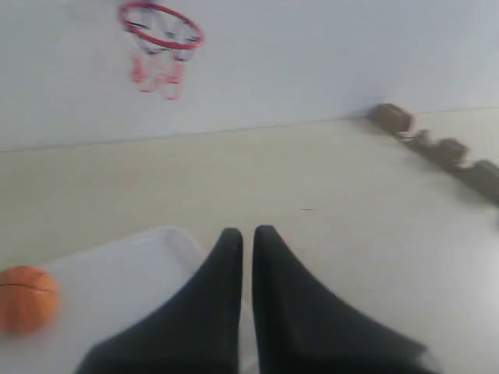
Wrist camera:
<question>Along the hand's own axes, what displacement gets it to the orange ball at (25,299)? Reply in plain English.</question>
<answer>In gripper coordinates, the offset from the fingertips to the orange ball at (25,299) is 198 mm left, 156 mm down and 180 mm forward.</answer>
